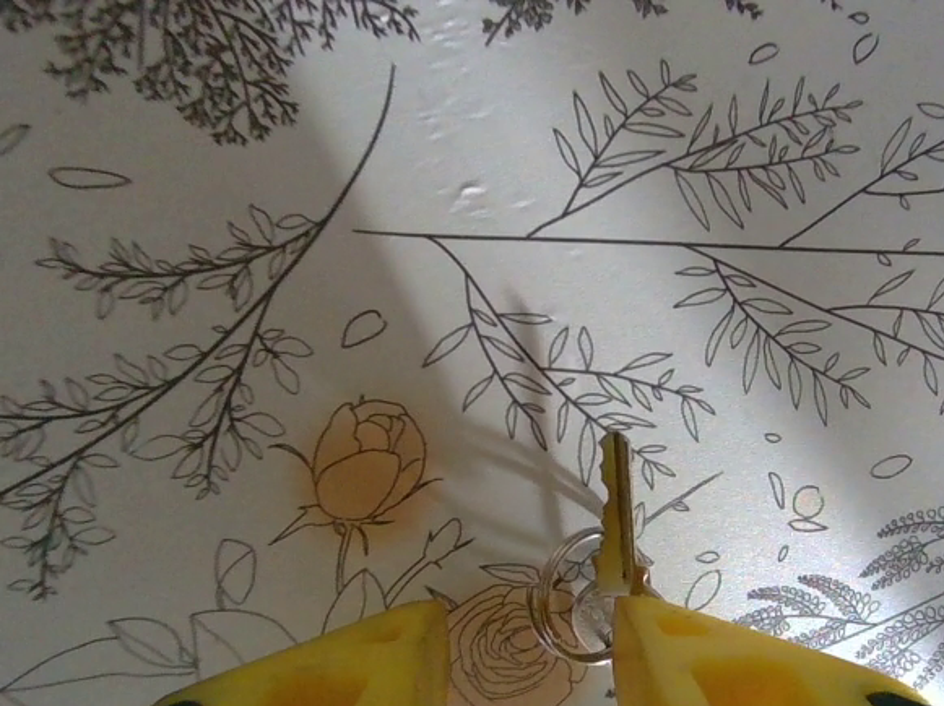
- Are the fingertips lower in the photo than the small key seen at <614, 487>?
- Yes.
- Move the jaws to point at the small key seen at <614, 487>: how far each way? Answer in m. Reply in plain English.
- 0.013 meters to the right and 0.015 meters up, then it's aligned.
